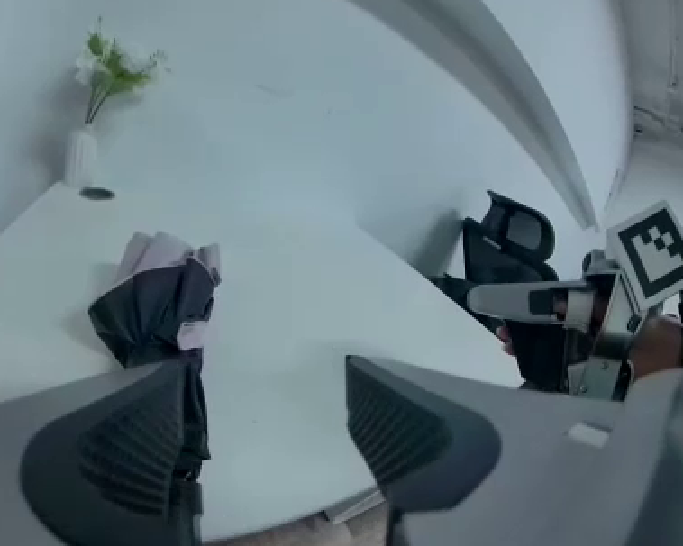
Give me the depth of the spot at column 256, row 195. About 622 mm
What is the depth value of the spot at column 339, row 274? About 502 mm
The spot at column 208, row 211 — depth? About 494 mm
Estimate depth: the spot at column 253, row 444. About 186 mm
Judging by depth only, is the spot at column 346, row 17 nearer to the viewer than the spot at column 287, row 413? No
